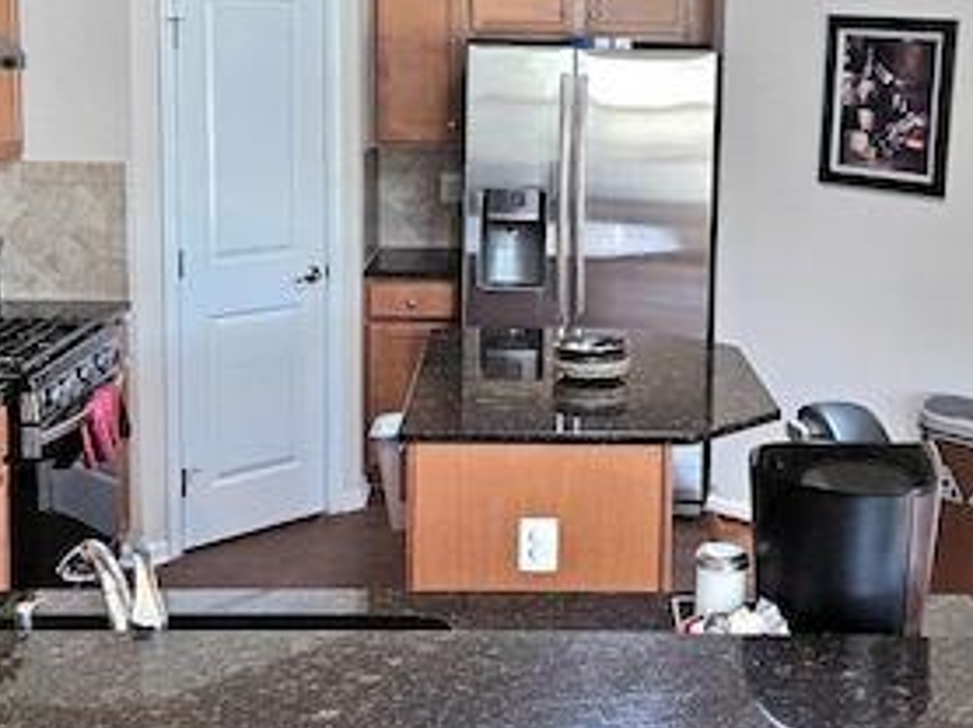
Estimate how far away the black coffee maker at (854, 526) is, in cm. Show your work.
Edges: (839, 442), (839, 634)
Real span ≈ 22.0 cm
Span in pixels = 634 - 442 = 192 px
Focal length ≈ 1380 px
Distance = focal length * real span / span in pixels = 1380 * 22.0 / 192 = 158.1 cm
